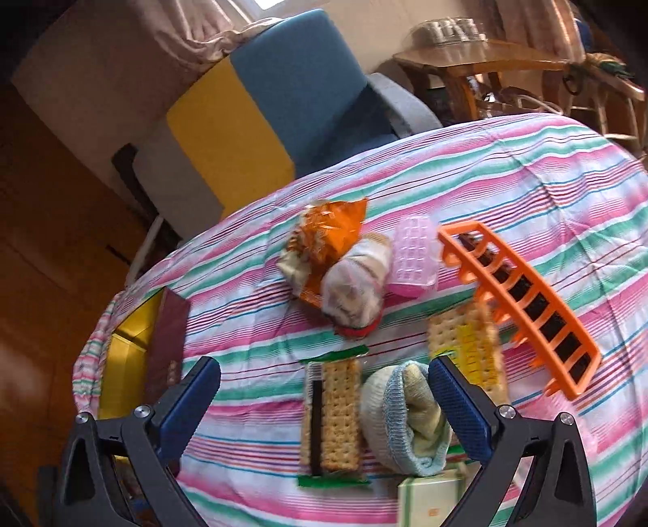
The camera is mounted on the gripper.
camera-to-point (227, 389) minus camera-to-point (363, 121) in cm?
-45.1
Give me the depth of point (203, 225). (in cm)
108.7
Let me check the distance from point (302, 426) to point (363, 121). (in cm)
86.2
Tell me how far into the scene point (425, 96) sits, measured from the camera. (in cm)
76.9
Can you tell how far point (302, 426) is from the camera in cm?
17.2
